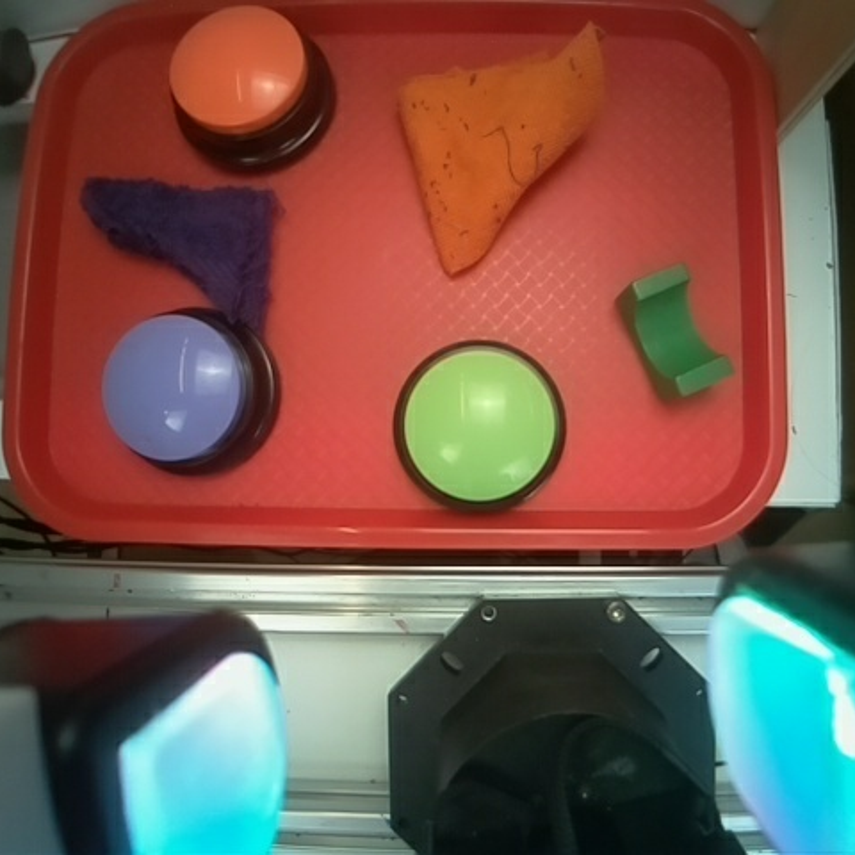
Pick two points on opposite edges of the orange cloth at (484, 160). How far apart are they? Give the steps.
Physical span ≈ 9.0 cm
Edges: (416, 182), (589, 127)
Span in pixels = sqrt((589 - 416)^2 + (182 - 127)^2) = 182 px
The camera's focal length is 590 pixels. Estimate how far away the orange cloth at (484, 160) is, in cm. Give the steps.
Depth = focal length * physical span / span in pixels = 590 * 9.0 / 182 = 29.2 cm
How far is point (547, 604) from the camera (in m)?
0.28
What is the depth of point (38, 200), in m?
0.29
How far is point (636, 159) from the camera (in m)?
0.31
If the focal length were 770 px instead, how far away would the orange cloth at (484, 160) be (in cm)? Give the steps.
Depth = focal length * physical span / span in pixels = 770 * 9.0 / 182 = 38.1 cm
